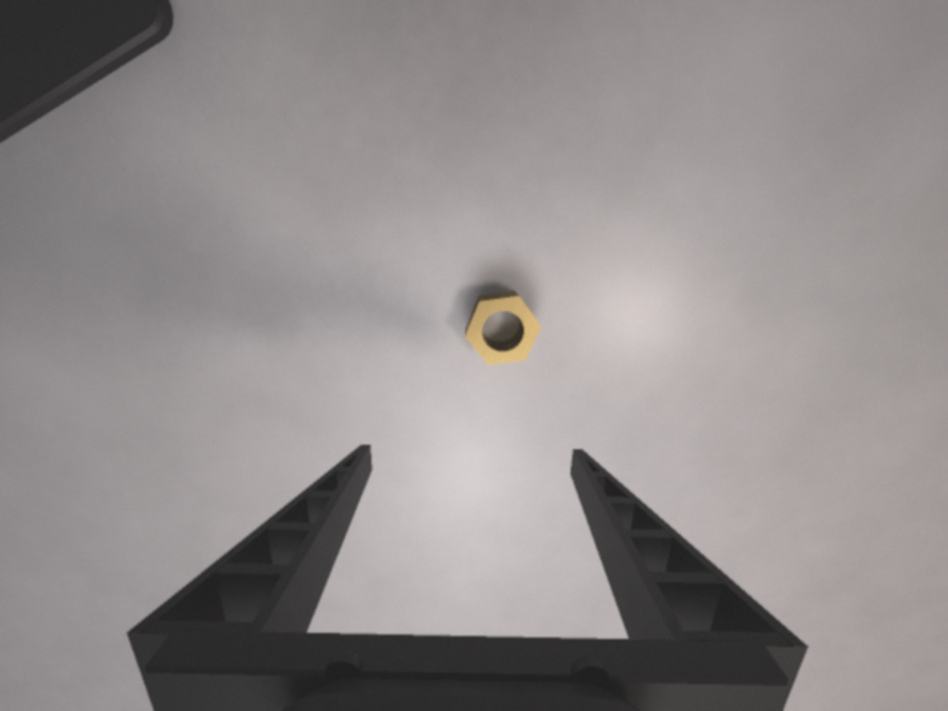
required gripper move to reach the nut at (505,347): 0.016 metres right, 0.016 metres up and 0.076 metres forward
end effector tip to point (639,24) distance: 0.187 metres
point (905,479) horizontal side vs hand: right
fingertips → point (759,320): 0.177 metres
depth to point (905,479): 0.232 metres
